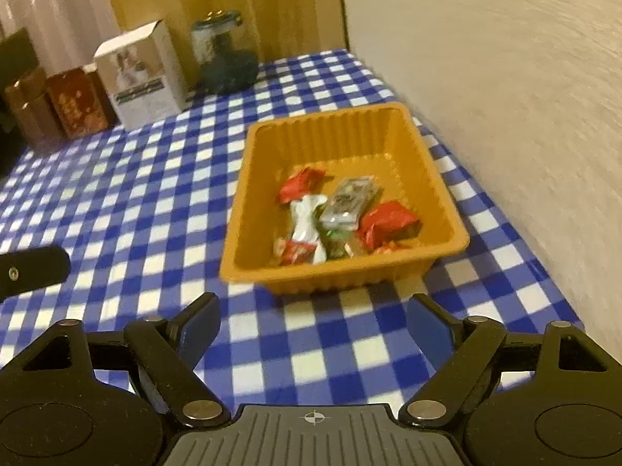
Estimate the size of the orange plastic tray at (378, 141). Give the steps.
Actual span ≈ 21.3 cm
Opposite edges: (231, 217), (443, 182)
Span in pixels = √((443 - 231)² + (217 - 182)²) = 215 px
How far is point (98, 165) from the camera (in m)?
0.650
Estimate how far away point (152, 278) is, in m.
0.417
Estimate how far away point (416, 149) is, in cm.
41.7
